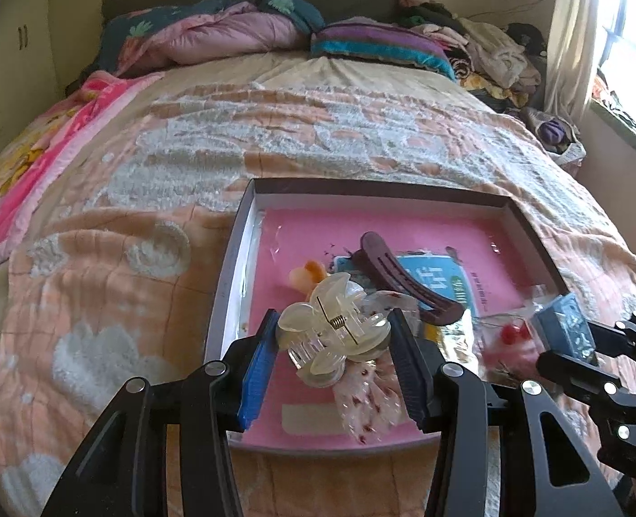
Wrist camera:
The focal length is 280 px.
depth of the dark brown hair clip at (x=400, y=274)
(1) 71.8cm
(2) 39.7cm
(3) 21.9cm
3
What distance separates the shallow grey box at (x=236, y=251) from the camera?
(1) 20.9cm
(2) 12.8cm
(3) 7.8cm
1
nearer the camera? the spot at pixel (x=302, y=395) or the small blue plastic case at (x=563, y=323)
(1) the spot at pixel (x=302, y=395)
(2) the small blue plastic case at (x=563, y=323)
2
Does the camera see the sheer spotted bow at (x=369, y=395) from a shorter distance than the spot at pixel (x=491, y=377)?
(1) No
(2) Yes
2
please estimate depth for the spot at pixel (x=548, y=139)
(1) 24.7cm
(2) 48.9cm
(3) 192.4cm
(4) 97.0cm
4
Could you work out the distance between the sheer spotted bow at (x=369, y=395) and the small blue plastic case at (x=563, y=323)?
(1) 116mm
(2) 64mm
1
